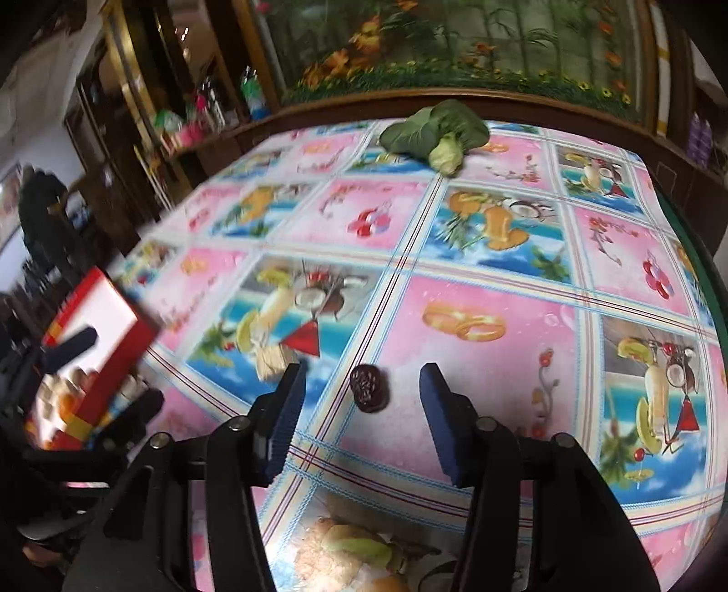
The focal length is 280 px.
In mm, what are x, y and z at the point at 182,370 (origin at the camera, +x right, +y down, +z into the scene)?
(-142, 55, 186)

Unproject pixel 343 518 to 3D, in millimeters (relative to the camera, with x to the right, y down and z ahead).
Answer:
(-8, 106, 106)

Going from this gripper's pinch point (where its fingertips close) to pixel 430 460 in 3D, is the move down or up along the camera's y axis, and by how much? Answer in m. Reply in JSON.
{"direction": "down", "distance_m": 0.042}

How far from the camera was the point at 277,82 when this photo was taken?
1.054 metres

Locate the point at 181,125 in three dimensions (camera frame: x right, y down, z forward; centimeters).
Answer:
(-117.6, -115.0, 128.5)

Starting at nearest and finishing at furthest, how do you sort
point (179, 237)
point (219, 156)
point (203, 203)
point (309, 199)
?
point (309, 199)
point (179, 237)
point (203, 203)
point (219, 156)

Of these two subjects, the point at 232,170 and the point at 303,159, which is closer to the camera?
the point at 303,159

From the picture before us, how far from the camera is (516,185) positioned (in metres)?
0.259

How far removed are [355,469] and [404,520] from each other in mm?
37

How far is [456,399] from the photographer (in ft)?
0.284

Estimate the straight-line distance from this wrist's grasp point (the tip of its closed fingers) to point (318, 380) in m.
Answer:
0.042

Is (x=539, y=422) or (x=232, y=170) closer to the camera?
(x=539, y=422)

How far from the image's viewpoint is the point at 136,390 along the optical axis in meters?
0.179

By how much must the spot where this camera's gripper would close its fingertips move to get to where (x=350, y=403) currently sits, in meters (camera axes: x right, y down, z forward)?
(-0.007, 0.020, 0.019)

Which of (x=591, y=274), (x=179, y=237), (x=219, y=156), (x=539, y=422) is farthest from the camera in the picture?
(x=219, y=156)

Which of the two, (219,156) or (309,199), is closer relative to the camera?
(309,199)

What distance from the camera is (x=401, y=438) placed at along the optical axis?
13.0 centimetres

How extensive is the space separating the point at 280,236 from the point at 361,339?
0.517 ft

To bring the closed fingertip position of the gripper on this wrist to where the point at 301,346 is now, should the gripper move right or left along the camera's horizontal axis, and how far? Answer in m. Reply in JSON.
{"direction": "left", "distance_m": 0.040}

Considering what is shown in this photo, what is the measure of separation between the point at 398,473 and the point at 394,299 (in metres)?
0.111

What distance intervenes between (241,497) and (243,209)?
365 mm

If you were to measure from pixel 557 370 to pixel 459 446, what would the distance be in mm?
109

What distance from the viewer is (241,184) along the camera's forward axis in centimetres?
41.2

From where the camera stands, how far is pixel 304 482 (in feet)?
0.400

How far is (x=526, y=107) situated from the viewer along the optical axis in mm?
722

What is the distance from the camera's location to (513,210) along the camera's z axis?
0.231 meters

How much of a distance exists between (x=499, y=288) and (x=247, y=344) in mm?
183
